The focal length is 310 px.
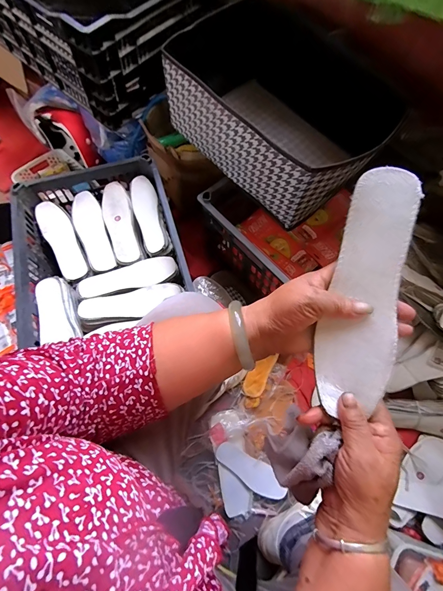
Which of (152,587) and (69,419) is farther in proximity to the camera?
(69,419)

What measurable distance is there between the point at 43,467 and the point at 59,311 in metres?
0.511

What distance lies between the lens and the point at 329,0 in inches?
25.88

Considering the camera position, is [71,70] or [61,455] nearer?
[61,455]

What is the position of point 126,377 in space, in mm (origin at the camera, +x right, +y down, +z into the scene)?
(-94, 81, 304)

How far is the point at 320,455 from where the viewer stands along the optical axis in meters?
0.274

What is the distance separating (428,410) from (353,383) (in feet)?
1.980

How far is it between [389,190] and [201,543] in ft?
1.151

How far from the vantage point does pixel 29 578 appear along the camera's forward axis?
0.158 m

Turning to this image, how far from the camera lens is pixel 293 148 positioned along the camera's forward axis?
2.545 ft

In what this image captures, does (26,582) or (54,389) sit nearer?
(26,582)

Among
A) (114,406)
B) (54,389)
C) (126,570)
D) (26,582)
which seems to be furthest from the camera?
(114,406)

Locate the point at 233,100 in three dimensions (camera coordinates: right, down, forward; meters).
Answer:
(0.032, -0.524, 0.826)

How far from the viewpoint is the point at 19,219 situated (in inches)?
27.64

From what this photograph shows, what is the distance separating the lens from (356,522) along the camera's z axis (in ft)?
0.846

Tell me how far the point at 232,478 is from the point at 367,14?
105.4 cm

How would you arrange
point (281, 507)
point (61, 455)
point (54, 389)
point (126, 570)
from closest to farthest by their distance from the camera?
1. point (126, 570)
2. point (61, 455)
3. point (54, 389)
4. point (281, 507)

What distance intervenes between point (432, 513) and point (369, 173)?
745 millimetres

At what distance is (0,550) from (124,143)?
953mm

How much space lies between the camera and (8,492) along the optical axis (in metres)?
0.184

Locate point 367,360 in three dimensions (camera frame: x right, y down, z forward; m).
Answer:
(0.138, 0.062, 0.290)

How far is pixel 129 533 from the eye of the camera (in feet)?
0.719

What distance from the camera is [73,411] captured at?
0.919 ft
